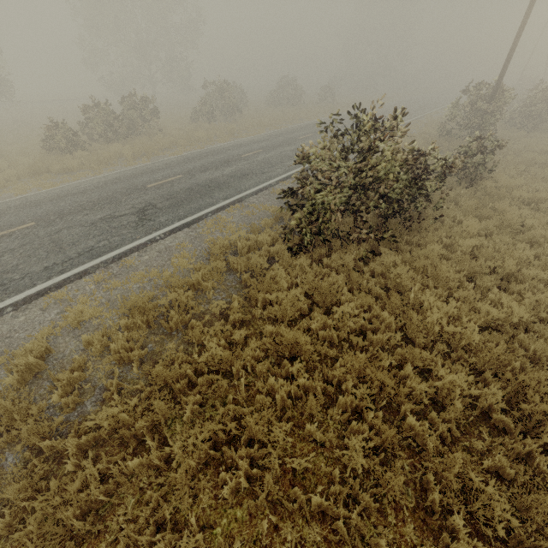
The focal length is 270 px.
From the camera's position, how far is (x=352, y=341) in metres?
5.29

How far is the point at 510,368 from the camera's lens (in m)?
4.71

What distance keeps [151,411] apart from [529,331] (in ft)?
23.3

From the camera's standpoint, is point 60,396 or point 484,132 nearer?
point 60,396

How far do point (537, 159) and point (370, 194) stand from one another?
13.6 m

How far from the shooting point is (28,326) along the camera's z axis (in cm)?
561

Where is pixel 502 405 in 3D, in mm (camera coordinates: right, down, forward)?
(3442, 1982, 4133)

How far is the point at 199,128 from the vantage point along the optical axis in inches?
877

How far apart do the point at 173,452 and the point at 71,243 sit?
274 inches

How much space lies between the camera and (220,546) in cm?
312

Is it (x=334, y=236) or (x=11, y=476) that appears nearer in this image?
(x=11, y=476)

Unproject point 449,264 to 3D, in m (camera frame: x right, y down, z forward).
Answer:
(4.36, -0.24, 6.79)

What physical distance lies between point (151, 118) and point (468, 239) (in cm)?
2229

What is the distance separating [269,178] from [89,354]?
9.87m

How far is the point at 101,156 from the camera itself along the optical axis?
15773 millimetres

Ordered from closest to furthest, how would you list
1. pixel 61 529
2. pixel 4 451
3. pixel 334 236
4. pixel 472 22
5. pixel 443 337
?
pixel 61 529 → pixel 4 451 → pixel 443 337 → pixel 334 236 → pixel 472 22

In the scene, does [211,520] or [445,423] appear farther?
[445,423]

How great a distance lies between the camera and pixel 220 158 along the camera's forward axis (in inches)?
583

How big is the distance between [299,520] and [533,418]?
11.7ft

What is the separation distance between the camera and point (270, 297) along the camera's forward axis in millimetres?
5902

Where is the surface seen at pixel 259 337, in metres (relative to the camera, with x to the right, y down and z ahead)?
(-0.29, 1.29, 5.55)

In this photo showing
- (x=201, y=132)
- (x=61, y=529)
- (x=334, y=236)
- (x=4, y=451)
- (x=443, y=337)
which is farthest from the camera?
(x=201, y=132)

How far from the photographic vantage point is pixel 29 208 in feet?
32.1
